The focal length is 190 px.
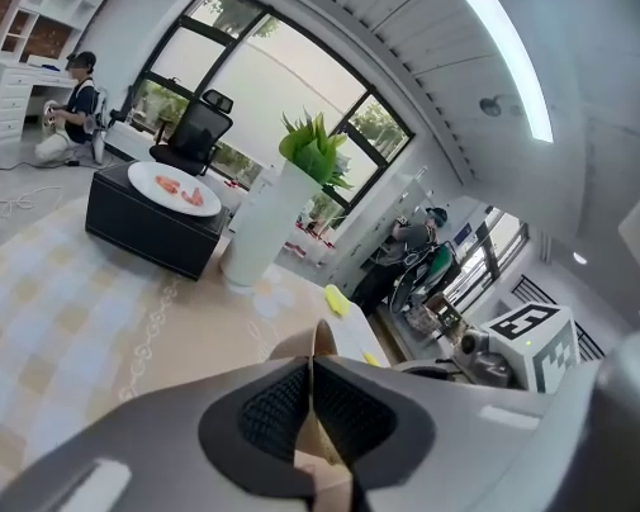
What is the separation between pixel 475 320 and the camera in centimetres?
522.6

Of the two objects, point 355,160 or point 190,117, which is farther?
point 355,160

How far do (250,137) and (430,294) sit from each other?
13.542ft

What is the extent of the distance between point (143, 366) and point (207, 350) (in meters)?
0.080

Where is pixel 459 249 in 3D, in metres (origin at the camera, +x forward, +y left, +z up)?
(3.611, -2.961, 0.167)

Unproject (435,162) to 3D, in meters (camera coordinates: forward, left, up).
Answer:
(2.563, -1.769, 1.429)

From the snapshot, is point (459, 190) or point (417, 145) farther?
point (459, 190)

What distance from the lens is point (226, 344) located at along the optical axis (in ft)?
0.762

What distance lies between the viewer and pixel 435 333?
391.0 cm

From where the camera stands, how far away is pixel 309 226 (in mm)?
2754

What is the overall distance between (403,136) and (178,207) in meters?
3.318

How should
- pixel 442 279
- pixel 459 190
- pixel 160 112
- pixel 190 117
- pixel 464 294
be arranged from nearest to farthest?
pixel 190 117 < pixel 160 112 < pixel 459 190 < pixel 442 279 < pixel 464 294

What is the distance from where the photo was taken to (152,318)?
180 millimetres

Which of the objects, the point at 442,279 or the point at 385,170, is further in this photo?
the point at 442,279

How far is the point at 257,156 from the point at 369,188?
1667 millimetres

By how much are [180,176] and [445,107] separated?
306.8 cm

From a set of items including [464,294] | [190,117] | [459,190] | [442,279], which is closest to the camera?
[190,117]

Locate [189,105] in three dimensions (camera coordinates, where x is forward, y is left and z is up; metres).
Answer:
(1.465, 1.342, 1.609)

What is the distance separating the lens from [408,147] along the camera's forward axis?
252.8 cm

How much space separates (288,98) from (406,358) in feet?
12.037

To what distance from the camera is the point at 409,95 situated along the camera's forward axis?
193.8 cm

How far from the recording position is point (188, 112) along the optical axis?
147.5 cm

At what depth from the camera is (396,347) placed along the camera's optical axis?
2.377 meters
